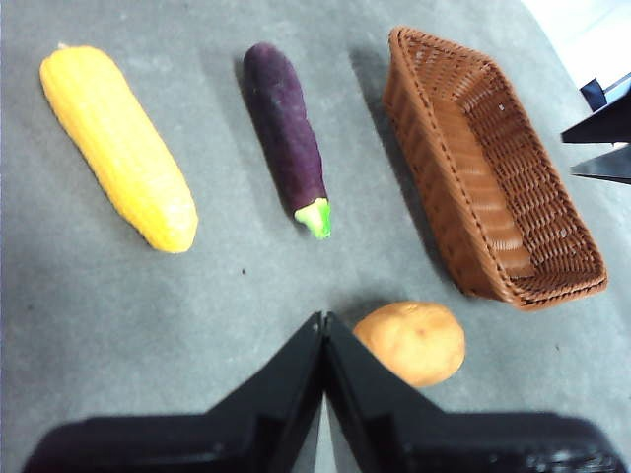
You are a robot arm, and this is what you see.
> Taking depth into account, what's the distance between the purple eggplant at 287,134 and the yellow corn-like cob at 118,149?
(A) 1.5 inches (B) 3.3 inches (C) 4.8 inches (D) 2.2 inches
(C)
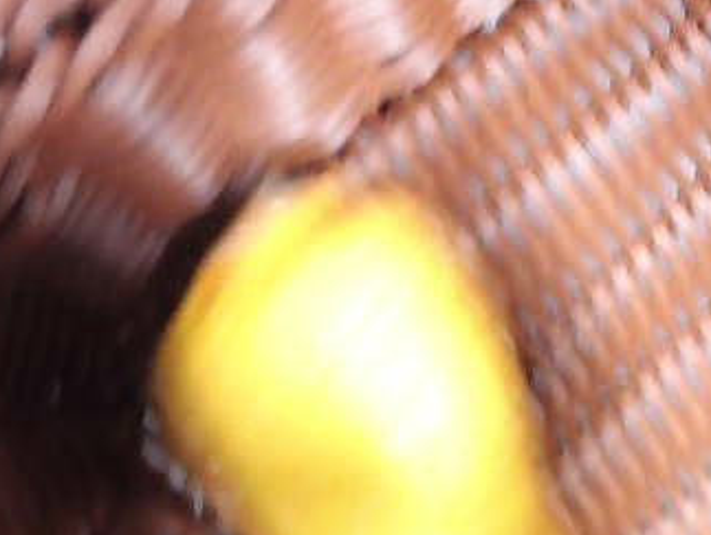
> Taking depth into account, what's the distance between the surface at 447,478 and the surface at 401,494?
0.4 inches
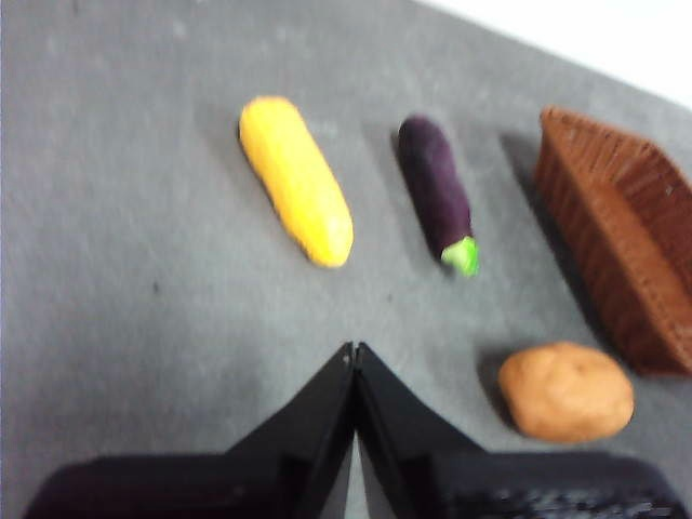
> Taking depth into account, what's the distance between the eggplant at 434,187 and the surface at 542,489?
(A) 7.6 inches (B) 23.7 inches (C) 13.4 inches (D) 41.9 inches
(C)
